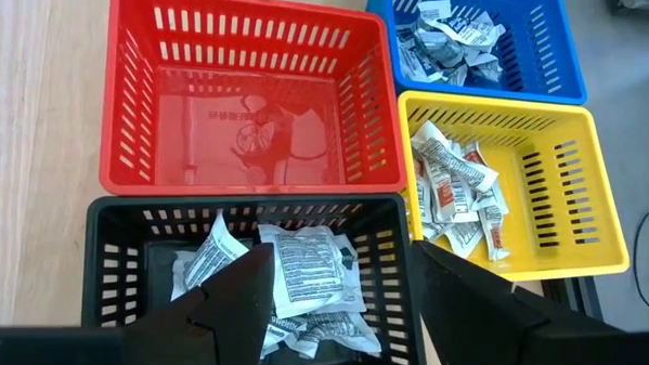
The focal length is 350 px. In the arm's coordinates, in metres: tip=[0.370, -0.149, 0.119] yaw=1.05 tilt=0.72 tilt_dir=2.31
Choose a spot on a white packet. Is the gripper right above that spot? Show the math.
White packet: pixel (309, 268)
Spot straight below the gripper: (286, 277)
Gap right in the image ≈ 0.013 m
Gap up in the image ≈ 0.005 m
Image right, in the arm's axes = (cos(yaw), sin(yaw)) = (cos(1.05), sin(1.05)) = (0.498, 0.867)
Image up, in the arm's axes = (-sin(yaw), cos(yaw)) = (-0.867, 0.498)
Move = gap right * image right + gap up * image up = 0.013 * (0.498, 0.867) + 0.005 * (-0.867, 0.498) = (0.002, 0.014) m
New position = tip + move = (0.370, -0.149) + (0.002, 0.014) = (0.372, -0.135) m
Distance to move = sqrt(0.002^2 + 0.014^2) = 0.014 m
Lined up (within 0.02 m)? 0.014 < 0.02, so yes
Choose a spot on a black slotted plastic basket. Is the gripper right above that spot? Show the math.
Black slotted plastic basket: pixel (140, 229)
Spot straight below the gripper: (286, 277)
Gap right in the image ≈ -0.077 m
Gap up in the image ≈ 0.023 m
Image right, in the arm's axes = (cos(yaw), sin(yaw)) = (cos(1.05), sin(1.05)) = (0.498, 0.867)
Image up, in the arm's axes = (-sin(yaw), cos(yaw)) = (-0.867, 0.498)
Move = gap right * image right + gap up * image up = -0.077 * (0.498, 0.867) + 0.023 * (-0.867, 0.498) = (-0.058, -0.055) m
New position = tip + move = (0.370, -0.149) + (-0.058, -0.055) = (0.312, -0.204) m
Distance to move = sqrt((-0.058)^2 + (-0.055)^2) = 0.080 m
Lined up (within 0.02 m)? 0.080 >= 0.02, so no
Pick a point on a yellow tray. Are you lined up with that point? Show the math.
Yellow tray: pixel (563, 242)
Spot straight below the gripper: (286, 277)
Gap right in the image ≈ 0.205 m
Gap up in the image ≈ 0.030 m
Image right, in the arm's axes = (cos(yaw), sin(yaw)) = (cos(1.05), sin(1.05)) = (0.498, 0.867)
Image up, in the arm's axes = (-sin(yaw), cos(yaw)) = (-0.867, 0.498)
Move = gap right * image right + gap up * image up = 0.205 * (0.498, 0.867) + 0.030 * (-0.867, 0.498) = (0.076, 0.193) m
New position = tip + move = (0.370, -0.149) + (0.076, 0.193) = (0.446, 0.044) m
Distance to move = sqrt(0.076^2 + 0.193^2) = 0.207 m
Lined up (within 0.02 m)? 0.207 >= 0.02, so no
